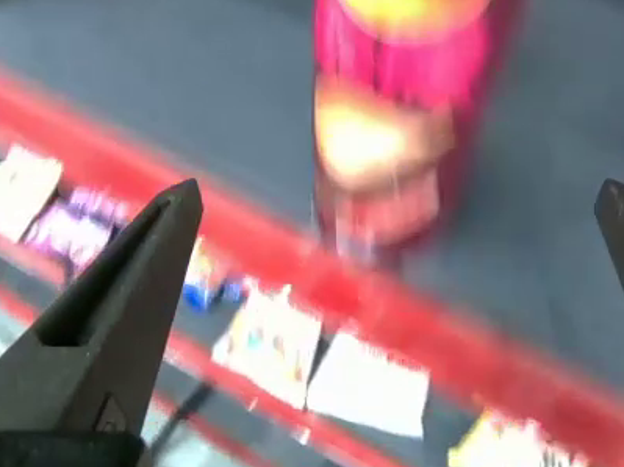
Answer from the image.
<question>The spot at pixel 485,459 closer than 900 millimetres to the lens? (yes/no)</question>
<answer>Yes.</answer>
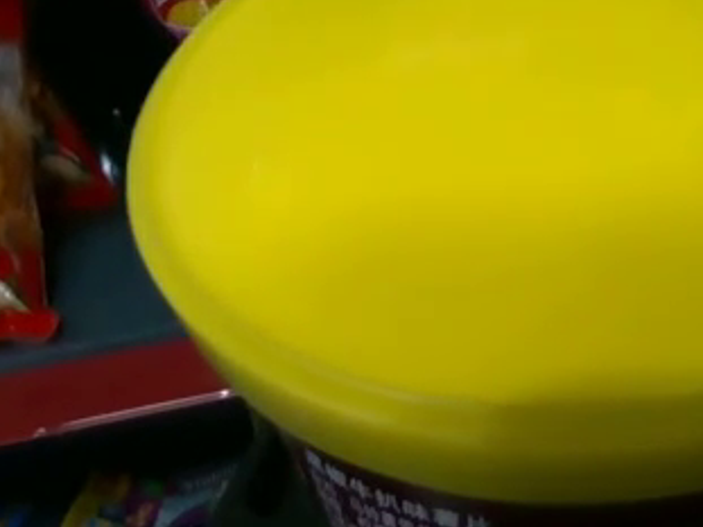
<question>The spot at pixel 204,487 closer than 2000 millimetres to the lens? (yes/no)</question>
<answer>Yes.</answer>
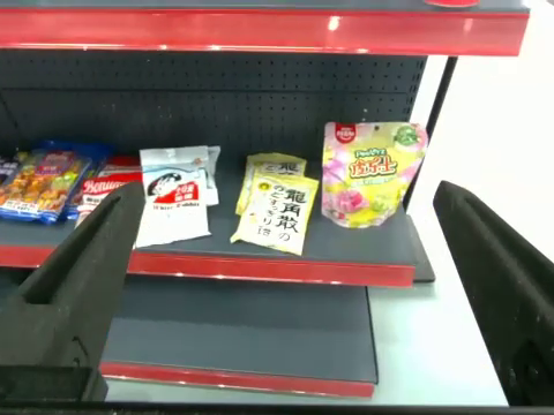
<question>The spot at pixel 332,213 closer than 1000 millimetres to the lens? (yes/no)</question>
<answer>Yes.</answer>
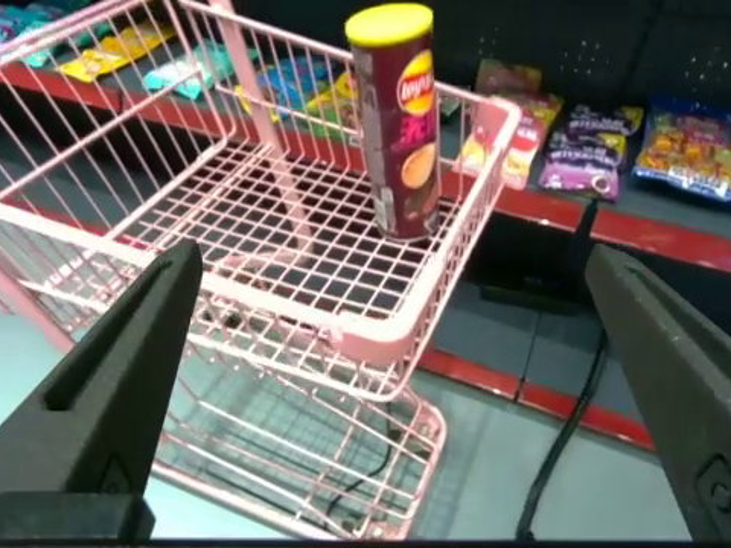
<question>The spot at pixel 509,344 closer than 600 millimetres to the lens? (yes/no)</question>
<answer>No.</answer>
